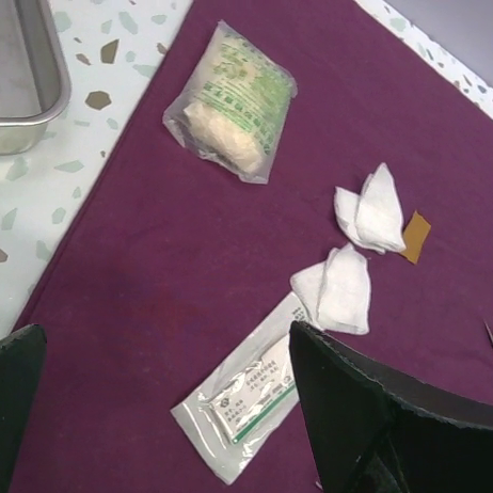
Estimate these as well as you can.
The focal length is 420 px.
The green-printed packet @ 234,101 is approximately 8.4 centimeters in width.
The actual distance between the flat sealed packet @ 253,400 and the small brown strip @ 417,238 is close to 24.4 centimeters.
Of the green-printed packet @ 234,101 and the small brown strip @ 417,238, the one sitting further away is the small brown strip.
